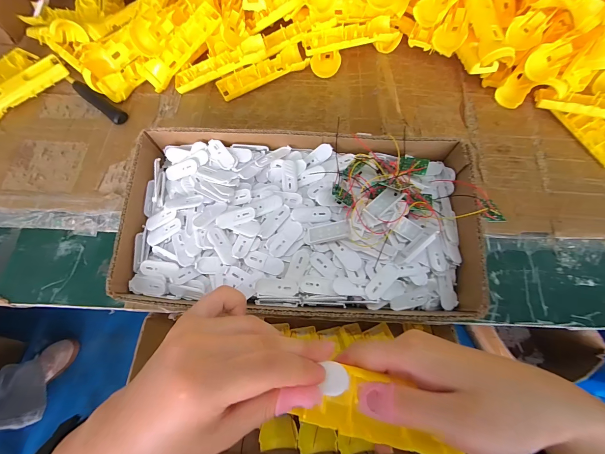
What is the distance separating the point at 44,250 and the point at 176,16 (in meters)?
0.441

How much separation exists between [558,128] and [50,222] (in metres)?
0.810

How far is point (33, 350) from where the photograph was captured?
1.111 m

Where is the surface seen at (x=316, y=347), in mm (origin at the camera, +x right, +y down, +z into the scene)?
(9, 76, 177)

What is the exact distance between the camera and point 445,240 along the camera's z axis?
0.340 meters

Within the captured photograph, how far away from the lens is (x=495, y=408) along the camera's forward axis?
145mm

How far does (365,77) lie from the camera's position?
0.490 meters

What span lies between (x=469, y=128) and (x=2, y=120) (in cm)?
79.3

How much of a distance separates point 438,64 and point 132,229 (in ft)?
1.920

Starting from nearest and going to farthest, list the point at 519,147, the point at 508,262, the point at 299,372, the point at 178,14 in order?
the point at 299,372 < the point at 508,262 < the point at 519,147 < the point at 178,14

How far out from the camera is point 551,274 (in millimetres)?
388

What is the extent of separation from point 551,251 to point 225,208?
17.99 inches

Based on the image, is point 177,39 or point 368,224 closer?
point 368,224

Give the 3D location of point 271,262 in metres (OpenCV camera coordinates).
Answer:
(-0.036, 0.041, 0.322)

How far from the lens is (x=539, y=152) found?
445 mm

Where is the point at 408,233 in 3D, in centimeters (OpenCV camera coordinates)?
(12.5, 0.7, 33.0)

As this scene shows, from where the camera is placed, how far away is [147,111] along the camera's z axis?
475mm

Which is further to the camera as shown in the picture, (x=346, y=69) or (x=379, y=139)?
(x=346, y=69)

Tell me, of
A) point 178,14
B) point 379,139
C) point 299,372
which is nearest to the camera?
point 299,372

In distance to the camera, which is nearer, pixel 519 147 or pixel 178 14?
pixel 519 147

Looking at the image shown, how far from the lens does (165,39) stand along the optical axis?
47.3 centimetres

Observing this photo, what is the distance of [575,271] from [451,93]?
333mm

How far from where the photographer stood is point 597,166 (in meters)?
0.432
